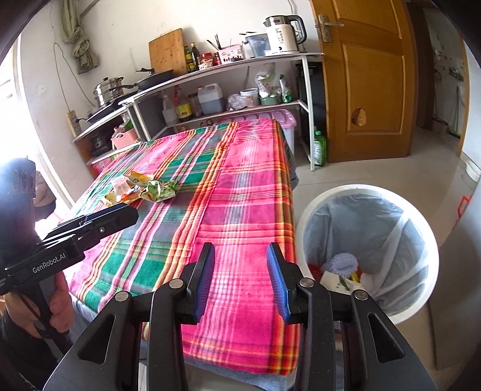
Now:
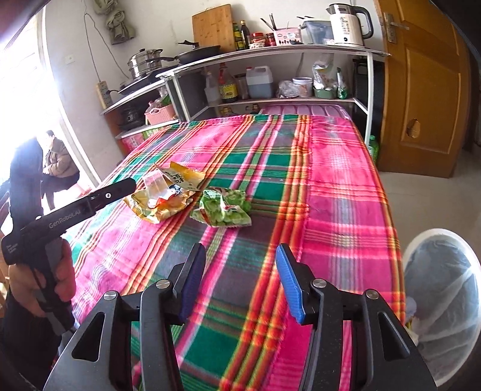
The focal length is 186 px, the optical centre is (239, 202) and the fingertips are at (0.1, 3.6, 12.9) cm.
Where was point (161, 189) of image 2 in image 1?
[125, 189]
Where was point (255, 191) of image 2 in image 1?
[184, 180]
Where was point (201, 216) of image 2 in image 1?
[147, 196]
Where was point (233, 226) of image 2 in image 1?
[165, 198]
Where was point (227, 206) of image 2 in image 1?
[161, 187]
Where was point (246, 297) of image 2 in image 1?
[171, 236]
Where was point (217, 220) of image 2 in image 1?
[156, 197]
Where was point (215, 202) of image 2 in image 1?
[155, 187]
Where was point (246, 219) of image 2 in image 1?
[172, 192]
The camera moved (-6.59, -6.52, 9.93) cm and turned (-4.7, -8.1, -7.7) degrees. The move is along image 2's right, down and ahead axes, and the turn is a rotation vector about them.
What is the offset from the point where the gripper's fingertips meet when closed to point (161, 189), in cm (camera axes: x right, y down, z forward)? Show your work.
In image 1: (125, 189)
Lens distortion: too large to triangulate
Estimated depth: about 25.6 cm
Right of the camera: about -11.4 cm
Down from the camera: about -2.0 cm
Offset = (right, down, depth) - fingertips = (-11.4, -2.0, 25.6) - (0.1, 3.6, 12.9) = (-11.5, -5.6, 12.7) cm
Is that point where the fingertips would close? no
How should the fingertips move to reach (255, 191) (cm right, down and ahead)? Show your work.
In image 1: (184, 180)
Lens distortion: small
With the camera's turn undone = (184, 180) rotated by (4.7, 8.1, 7.7) degrees = (215, 160)
Disparity in x = 215 - 255 = -40 px
Pixels from centre = 215 - 239 = -24 px
Depth = (focal length * move right - pixels from centre * move ahead) / disparity = (186 * (-6.59) - (-24) * 9.93) / (-40) = (-1225.74 - (-238.32)) / (-40) = -987.42 / (-40) = 24.7 cm
Right of the camera = (x - centre x) * depth / focal length = (255 - 239) * 24.7 / 186 = 2.1 cm
Down from the camera = (y - centre y) * depth / focal length = (191 - 202) * 24.7 / 186 = -1.5 cm
Offset = (right, down, depth) - fingertips = (2.1, -1.5, 24.7) - (0.1, 3.6, 12.9) = (2.0, -5.1, 11.8) cm
Is that point where the fingertips would close? no
